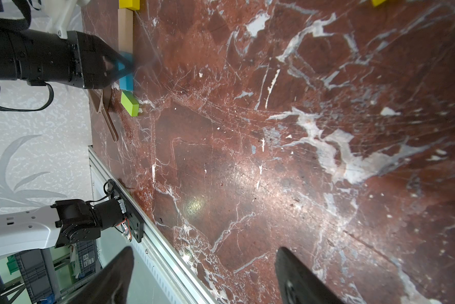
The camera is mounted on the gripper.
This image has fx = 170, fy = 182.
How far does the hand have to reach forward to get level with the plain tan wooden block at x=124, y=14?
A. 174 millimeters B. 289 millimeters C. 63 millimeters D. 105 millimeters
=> B
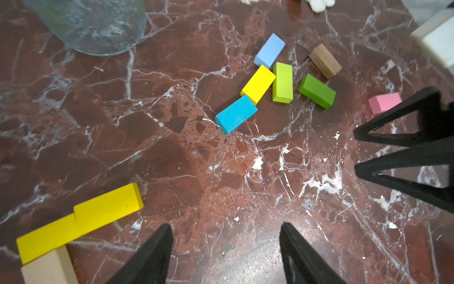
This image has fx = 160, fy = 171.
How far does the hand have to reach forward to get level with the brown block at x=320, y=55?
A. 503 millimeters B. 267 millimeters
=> B
